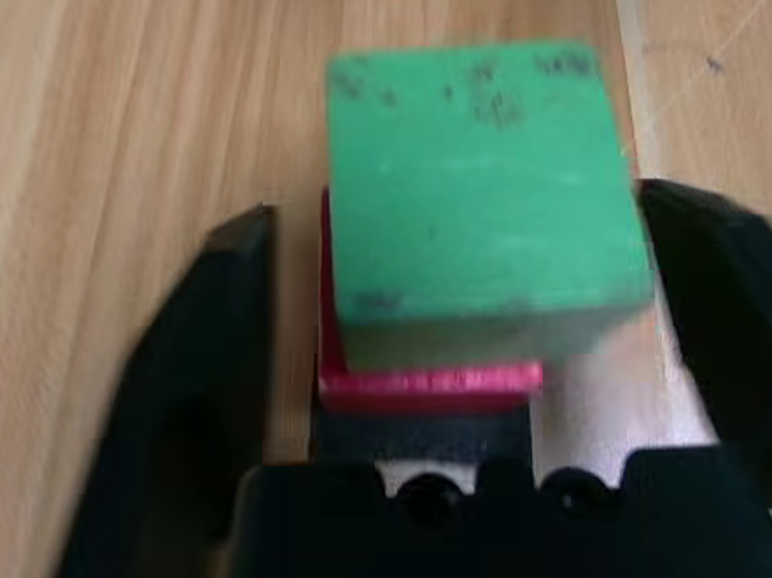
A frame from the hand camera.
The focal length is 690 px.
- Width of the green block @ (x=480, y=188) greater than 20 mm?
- yes
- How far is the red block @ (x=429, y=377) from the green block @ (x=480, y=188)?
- 37 mm
